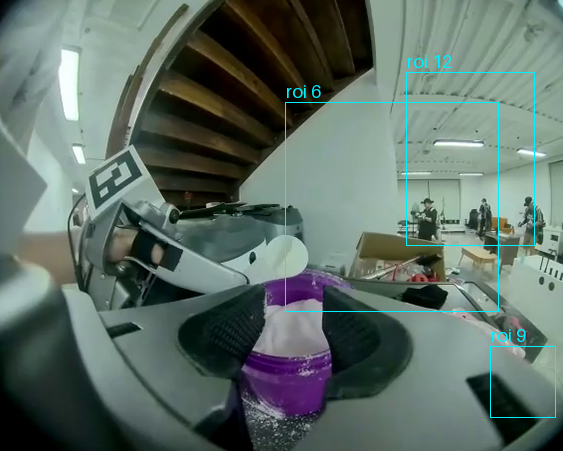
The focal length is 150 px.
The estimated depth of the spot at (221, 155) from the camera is 1.30 metres.
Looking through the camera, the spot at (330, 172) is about 1.34 metres away.
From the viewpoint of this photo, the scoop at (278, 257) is 0.16 metres away.
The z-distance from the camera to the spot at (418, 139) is 2.27 metres.
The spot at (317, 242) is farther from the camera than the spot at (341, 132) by 0.34 metres.
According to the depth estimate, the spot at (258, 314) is 0.10 metres from the camera.
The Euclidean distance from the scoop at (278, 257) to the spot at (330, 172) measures 1.38 metres.
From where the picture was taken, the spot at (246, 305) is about 0.08 metres away.
